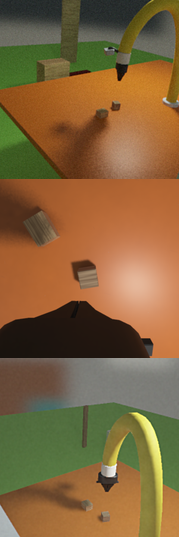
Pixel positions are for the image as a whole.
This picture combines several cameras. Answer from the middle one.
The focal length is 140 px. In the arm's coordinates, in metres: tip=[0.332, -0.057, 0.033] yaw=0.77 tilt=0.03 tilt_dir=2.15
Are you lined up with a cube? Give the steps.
Cube: at (88, 277)
Going straight down, the gripper lands at: (85, 275)
Gap right in the image ≈ 0.005 m
Gap up in the image ≈ -0.002 m
Image right, in the arm's axes = (cos(yaw), sin(yaw)) = (cos(0.77), sin(0.77)) = (0.718, 0.696)
Image up, in the arm's axes = (-sin(yaw), cos(yaw)) = (-0.696, 0.718)
Move = gap right × image right + gap up × image up = 0.005 × (0.718, 0.696) + (-0.002) × (-0.696, 0.718) = (0.005, 0.002) m
Goal = tip + move = (0.332, -0.057) + (0.005, 0.002) = (0.337, -0.055) m
Distance to move = √(0.005² + 0.002²) = 0.005 m
Lined up (within 0.02 m)? 0.005 < 0.02, so yes
